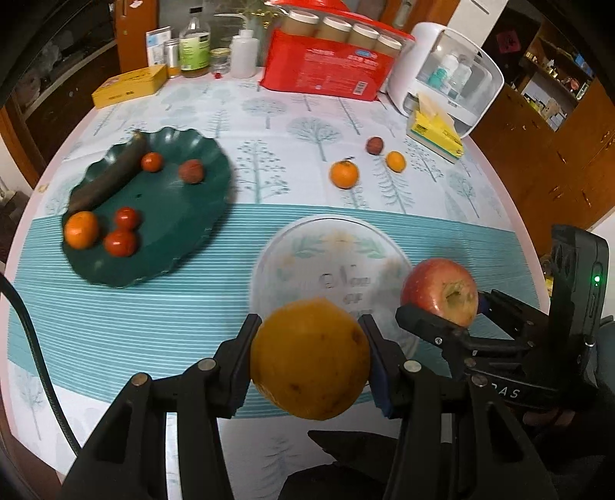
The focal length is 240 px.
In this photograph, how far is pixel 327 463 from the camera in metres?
0.17

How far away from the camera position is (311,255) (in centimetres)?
25.7

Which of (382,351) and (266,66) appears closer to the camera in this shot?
(382,351)

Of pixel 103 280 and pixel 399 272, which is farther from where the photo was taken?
pixel 399 272

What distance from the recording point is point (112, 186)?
0.21 meters

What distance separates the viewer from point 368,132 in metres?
0.40

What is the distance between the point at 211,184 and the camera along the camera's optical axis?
253 mm

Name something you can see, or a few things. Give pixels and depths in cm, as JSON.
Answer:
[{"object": "dark green scalloped plate", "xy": [181, 231], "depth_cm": 22.3}, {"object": "tangerine", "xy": [344, 175], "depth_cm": 28.9}, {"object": "red package", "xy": [327, 71], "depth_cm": 37.2}, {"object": "desk", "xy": [115, 315], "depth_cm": 17.9}, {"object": "small orange fruit", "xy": [396, 160], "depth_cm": 33.9}, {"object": "large yellow-orange citrus fruit", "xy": [310, 358], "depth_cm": 7.9}]

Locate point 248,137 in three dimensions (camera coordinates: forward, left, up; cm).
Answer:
(32.0, 8.9, 18.8)

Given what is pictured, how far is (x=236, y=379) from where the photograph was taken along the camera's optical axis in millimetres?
72

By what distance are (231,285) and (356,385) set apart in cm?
17.1

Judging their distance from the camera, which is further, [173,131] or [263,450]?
[173,131]

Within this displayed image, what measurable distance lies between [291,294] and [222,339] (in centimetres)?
8.1

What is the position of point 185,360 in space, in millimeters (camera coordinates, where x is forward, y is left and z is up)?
(183, 111, -91)

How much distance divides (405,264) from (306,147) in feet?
0.73

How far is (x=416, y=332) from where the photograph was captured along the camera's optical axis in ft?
0.47

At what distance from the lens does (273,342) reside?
3.31 inches

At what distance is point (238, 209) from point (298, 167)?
0.11 meters
